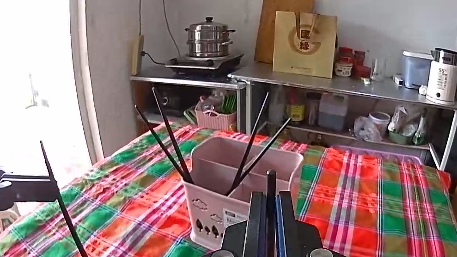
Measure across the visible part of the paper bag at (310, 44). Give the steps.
True size ≈ 31.1 cm
Edges: (274, 42), (335, 46)
Size in pixels = √((335 − 274)² + (46 − 42)²) = 61 px
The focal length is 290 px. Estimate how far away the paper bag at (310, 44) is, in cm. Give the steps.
Distance from the camera = focal length × true size ÷ size in pixels = 290 × 31.1 ÷ 61 = 147.9 cm
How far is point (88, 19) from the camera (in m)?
1.166
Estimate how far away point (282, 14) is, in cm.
135.0
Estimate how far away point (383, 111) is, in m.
1.610
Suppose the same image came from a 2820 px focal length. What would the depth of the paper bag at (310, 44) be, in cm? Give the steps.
Distance from the camera = focal length × true size ÷ size in pixels = 2820 × 31.1 ÷ 61 = 1437.7 cm
